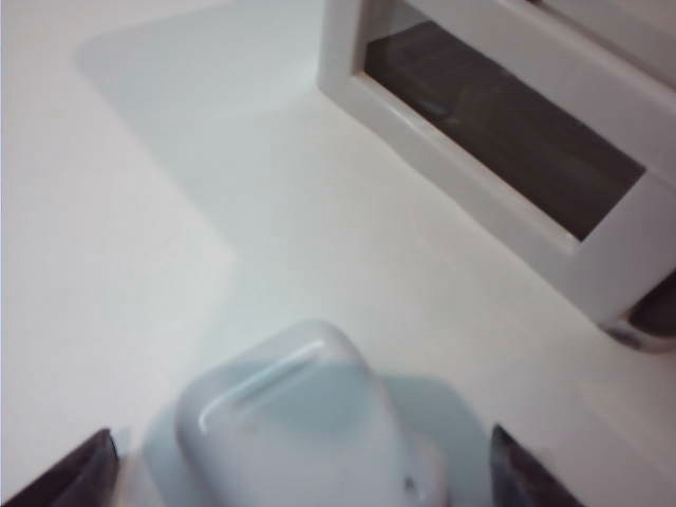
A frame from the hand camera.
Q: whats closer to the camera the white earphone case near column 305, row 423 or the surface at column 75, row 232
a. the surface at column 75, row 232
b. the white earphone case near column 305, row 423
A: b. the white earphone case near column 305, row 423
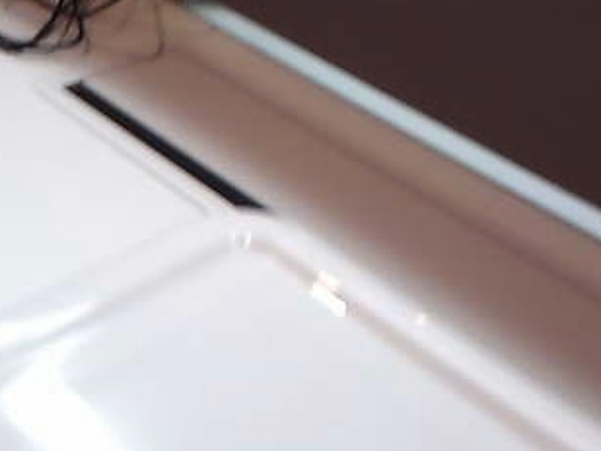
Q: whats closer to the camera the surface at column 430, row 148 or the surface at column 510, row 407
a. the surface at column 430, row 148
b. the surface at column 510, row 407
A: b. the surface at column 510, row 407
